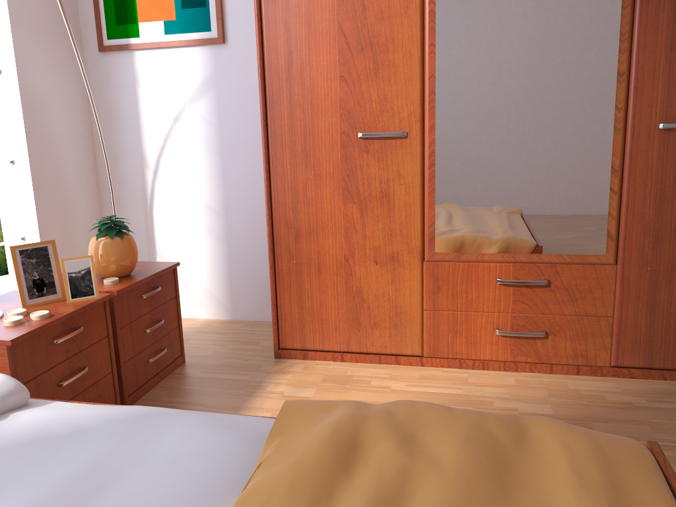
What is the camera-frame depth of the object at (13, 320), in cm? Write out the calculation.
Edge pixels: (3, 322), (23, 319)
Physical size across the view ≈ 5.7 cm
Size in pixels = √((23 - 3)² + (322 - 319)²) = 20 px
Focal length ≈ 590 px
Distance from the camera = focal length · physical size / size in pixels = 590 · 5.7 / 20 = 168.2 cm
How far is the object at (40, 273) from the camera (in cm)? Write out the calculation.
Edge pixels: (32, 243), (44, 304)
Physical size across the view ≈ 19.2 cm
Size in pixels = √((44 - 32)² + (304 - 243)²) = 62 px
Distance from the camera = focal length · physical size / size in pixels = 590 · 19.2 / 62 = 182.7 cm
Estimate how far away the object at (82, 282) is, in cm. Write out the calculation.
Edge pixels: (76, 257), (83, 300)
Physical size across the view ≈ 13.6 cm
Size in pixels = √((83 - 76)² + (300 - 257)²) = 44 px
Distance from the camera = focal length · physical size / size in pixels = 590 · 13.6 / 44 = 182.4 cm
